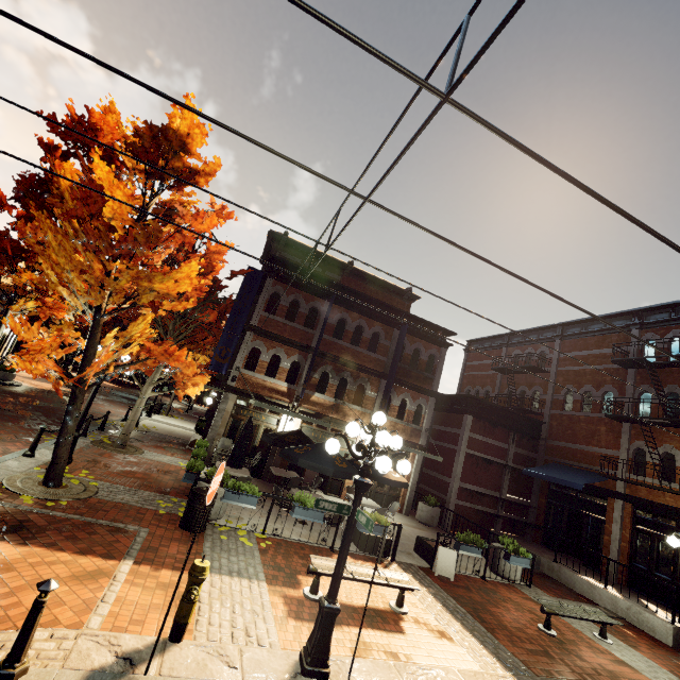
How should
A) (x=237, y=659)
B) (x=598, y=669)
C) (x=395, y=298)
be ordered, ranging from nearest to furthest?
1. (x=237, y=659)
2. (x=598, y=669)
3. (x=395, y=298)

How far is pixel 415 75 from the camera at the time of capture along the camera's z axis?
1.58 m

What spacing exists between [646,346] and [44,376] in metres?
22.2

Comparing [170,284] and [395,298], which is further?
[395,298]

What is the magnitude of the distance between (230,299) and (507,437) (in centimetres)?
1582

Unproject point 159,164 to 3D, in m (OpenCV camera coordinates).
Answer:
(-5.16, -5.04, 9.75)

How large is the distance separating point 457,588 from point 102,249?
12.7 metres

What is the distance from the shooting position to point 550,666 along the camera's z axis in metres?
6.87

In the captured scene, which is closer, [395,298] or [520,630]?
[520,630]

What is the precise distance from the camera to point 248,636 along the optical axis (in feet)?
16.5

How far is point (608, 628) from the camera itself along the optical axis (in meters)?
9.96

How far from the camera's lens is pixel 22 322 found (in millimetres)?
6996

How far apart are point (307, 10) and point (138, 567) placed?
7808mm

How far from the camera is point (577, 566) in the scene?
14.5m

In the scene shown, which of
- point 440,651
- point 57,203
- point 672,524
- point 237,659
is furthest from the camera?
point 672,524

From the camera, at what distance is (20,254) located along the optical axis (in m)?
23.8

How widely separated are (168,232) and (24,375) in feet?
85.5

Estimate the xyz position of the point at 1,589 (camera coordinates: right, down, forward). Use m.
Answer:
(-4.54, 3.34, 4.56)

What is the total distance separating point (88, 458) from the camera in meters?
10.9

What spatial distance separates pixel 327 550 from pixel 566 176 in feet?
33.3

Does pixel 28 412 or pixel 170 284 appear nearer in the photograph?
pixel 170 284

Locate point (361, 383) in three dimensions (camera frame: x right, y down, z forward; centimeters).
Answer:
(109, 215, 1700)

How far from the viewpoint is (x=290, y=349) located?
16.1 m
